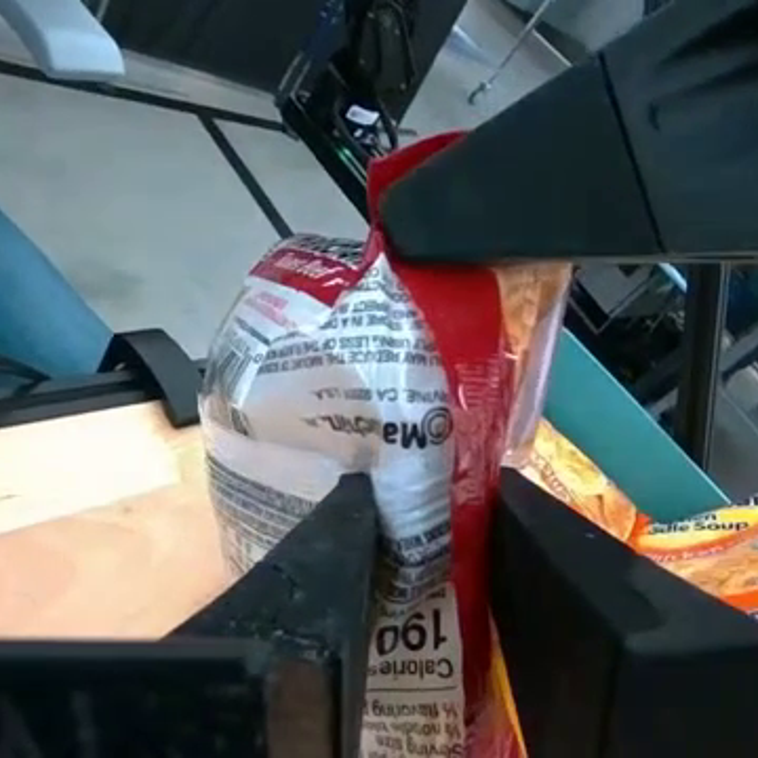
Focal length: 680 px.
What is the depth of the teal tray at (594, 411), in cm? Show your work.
True size ≈ 4.4 cm
Edges: (598, 464), (647, 415)
Size in pixels = √((647 - 598)² + (464 - 415)²) = 69 px
Distance from the camera = focal length × true size / size in pixels = 680 × 4.4 / 69 = 43.4 cm
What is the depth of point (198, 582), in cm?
27.7
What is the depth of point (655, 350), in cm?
249.6
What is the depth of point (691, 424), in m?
0.432
